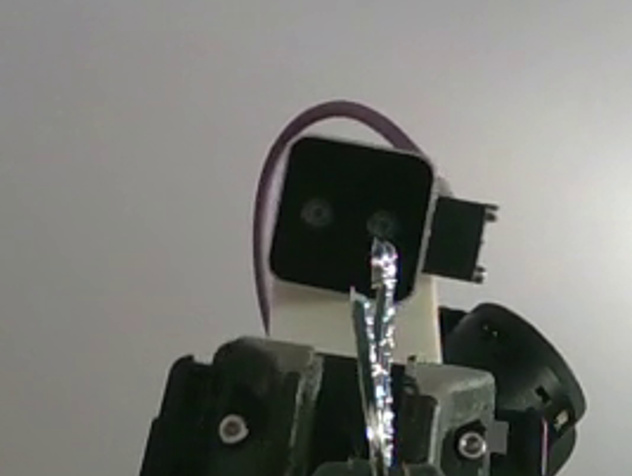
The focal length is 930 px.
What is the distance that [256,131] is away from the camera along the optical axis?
827 mm

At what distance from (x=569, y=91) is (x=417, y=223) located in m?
0.65

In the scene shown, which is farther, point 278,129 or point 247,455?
point 278,129

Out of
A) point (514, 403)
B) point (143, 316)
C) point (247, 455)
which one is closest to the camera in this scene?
point (247, 455)

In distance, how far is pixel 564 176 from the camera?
2.750 ft

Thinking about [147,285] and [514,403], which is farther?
[147,285]

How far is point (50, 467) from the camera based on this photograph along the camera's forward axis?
2.596 feet

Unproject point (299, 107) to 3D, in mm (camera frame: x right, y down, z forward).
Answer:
(-14, -117, 831)

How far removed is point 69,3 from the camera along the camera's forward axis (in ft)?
2.74

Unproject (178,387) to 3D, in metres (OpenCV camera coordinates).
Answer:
(-0.034, 0.037, 0.240)

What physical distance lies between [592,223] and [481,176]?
0.364 ft

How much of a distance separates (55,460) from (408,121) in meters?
0.42

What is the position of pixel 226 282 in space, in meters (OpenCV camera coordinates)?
(-0.077, 0.038, 0.812)

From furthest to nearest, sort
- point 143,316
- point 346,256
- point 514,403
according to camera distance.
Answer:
point 143,316 → point 514,403 → point 346,256

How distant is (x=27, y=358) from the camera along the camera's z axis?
800 millimetres

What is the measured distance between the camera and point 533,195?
83.4 cm

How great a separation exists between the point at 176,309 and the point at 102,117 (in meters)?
0.18

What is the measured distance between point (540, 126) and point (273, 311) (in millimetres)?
637

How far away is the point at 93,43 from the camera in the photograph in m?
0.83

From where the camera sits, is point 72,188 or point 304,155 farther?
point 72,188

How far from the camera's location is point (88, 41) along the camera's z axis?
0.83m

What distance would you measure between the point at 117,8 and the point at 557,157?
16.65 inches

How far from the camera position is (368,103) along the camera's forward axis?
83.4 cm
